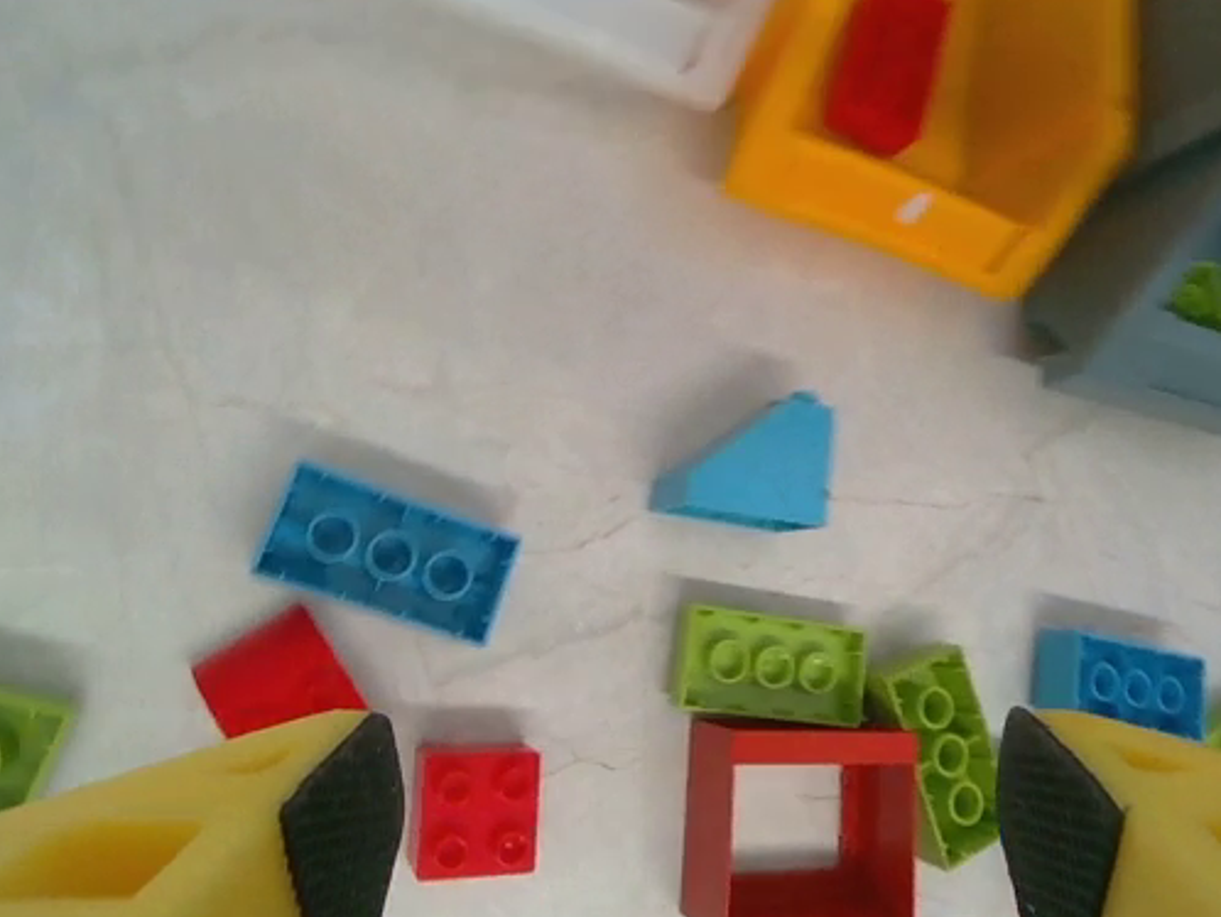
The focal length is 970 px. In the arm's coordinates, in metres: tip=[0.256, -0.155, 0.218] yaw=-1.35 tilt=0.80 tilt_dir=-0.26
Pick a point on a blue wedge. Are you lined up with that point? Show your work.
Blue wedge: at (756, 471)
Going straight down, the gripper lands at: (390, 675)
Offset right in the image ≈ 0.098 m
Offset up in the image ≈ 0.058 m
Image right, in the arm's axes = (cos(yaw), sin(yaw)) = (cos(-1.35), sin(-1.35)) = (0.219, -0.976)
Image up, in the arm's axes = (-sin(yaw), cos(yaw)) = (0.976, 0.219)
Move = offset right * image right + offset up * image up = 0.098 * (0.219, -0.976) + 0.058 * (0.976, 0.219) = (0.078, -0.083) m
Target = tip + move = (0.256, -0.155) + (0.078, -0.083) = (0.334, -0.238) m
Length of the move = sqrt(0.078^2 + (-0.083)^2) = 0.114 m
Lined up (within 0.02 m)? 0.114 >= 0.02, so no
